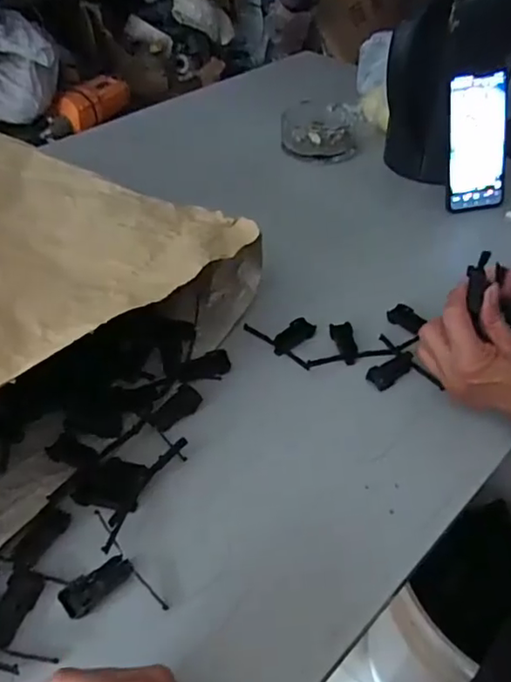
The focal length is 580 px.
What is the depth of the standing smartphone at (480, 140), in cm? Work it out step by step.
Opposite edges: (479, 75), (475, 210)
Actual size across the view ~ 16.7 cm
Apparent size = sqrt((479 - 475)**2 + (210 - 75)**2) = 135 px
Distance = focal length * actual size / apparent size = 580 * 16.7 / 135 = 71.7 cm
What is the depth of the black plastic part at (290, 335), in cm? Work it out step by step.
Opposite edges: (244, 329), (307, 363)
Actual size across the view ~ 7.0 cm
Apparent size = sqrt((307 - 244)**2 + (363 - 329)**2) = 72 px
Distance = focal length * actual size / apparent size = 580 * 7.0 / 72 = 56.4 cm
